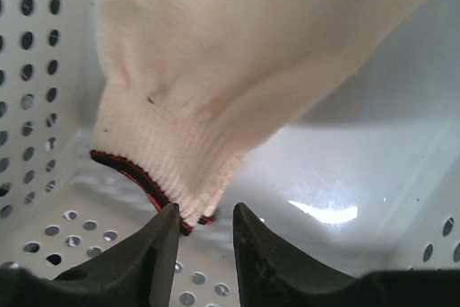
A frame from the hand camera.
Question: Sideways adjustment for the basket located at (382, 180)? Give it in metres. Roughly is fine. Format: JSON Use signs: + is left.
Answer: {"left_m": -0.08}

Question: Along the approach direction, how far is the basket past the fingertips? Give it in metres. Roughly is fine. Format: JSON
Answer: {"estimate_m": 0.02}

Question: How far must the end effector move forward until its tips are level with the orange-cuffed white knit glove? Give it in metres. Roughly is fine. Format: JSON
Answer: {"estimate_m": 0.05}

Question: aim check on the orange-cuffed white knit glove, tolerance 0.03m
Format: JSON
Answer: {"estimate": false}

